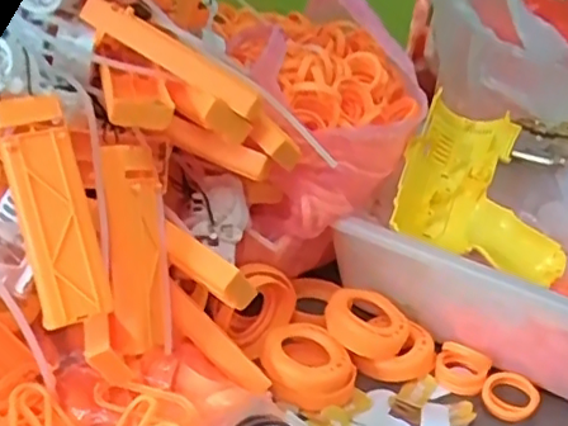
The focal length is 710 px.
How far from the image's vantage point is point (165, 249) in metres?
0.40

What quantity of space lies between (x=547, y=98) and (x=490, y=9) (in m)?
0.13

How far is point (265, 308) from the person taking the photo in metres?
0.49

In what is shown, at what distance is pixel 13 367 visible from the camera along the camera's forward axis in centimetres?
38.4

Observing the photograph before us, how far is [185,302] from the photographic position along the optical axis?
0.41m

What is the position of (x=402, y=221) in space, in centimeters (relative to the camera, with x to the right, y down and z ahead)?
(8.4, 0.6, 50.0)

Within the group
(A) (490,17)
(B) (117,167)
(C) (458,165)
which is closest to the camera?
(B) (117,167)

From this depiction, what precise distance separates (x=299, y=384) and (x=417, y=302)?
120 mm

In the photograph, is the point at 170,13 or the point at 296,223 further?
the point at 296,223

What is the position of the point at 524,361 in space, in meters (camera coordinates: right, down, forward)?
(0.164, 0.102, 0.476)

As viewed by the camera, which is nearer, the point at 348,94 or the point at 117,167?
the point at 117,167

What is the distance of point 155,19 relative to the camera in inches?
16.53

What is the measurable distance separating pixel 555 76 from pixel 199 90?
1.105ft

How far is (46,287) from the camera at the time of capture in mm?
337

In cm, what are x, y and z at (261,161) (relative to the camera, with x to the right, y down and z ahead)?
(-1.3, -3.1, 42.5)

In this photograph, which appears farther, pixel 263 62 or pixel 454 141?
pixel 454 141

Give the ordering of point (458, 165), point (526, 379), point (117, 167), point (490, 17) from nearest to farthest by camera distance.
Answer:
point (117, 167), point (526, 379), point (458, 165), point (490, 17)

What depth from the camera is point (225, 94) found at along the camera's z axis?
1.299 feet

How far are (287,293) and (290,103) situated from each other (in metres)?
0.13

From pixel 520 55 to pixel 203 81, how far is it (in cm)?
30.0

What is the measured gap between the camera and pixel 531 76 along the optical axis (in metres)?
0.59

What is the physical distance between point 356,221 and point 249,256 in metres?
0.08

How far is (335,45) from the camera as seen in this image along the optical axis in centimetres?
59.7
